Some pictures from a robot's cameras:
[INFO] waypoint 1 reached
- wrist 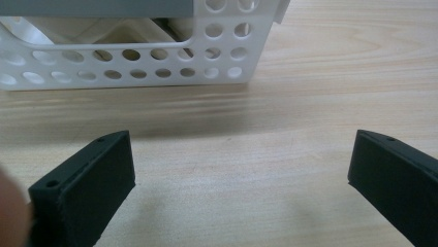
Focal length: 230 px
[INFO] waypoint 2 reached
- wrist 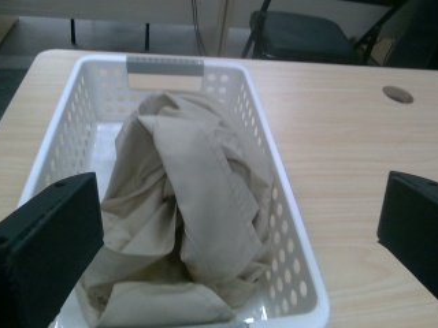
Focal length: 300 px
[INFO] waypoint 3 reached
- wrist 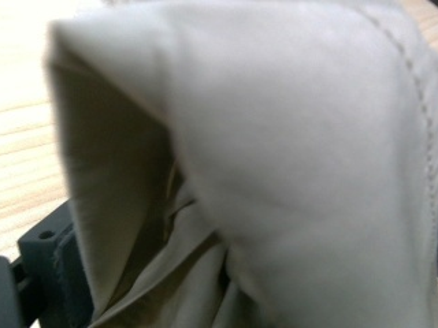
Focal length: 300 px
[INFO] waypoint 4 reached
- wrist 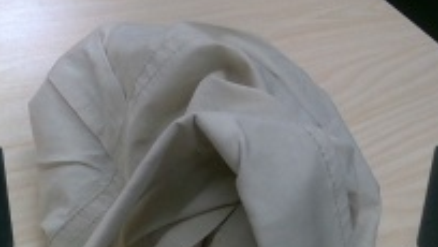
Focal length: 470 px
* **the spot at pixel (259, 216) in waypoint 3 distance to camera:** 5.3 centimeters
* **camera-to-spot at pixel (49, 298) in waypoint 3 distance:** 6.4 centimeters
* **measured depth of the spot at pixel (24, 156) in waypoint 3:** 13.4 centimeters
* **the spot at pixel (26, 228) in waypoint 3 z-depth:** 11.9 centimeters
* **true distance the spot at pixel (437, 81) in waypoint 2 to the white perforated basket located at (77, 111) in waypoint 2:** 59.1 centimeters
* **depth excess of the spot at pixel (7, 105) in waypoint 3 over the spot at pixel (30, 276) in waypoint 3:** 8.4 centimeters
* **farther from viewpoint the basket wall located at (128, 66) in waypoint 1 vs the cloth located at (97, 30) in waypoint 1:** The basket wall
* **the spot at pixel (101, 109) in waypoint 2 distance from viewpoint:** 32.9 centimeters
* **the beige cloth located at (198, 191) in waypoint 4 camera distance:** 12.3 centimeters
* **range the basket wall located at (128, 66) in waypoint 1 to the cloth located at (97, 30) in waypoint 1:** 2.5 centimeters
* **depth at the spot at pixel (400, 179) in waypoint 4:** 30.1 centimeters
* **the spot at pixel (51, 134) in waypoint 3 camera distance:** 14.3 centimeters
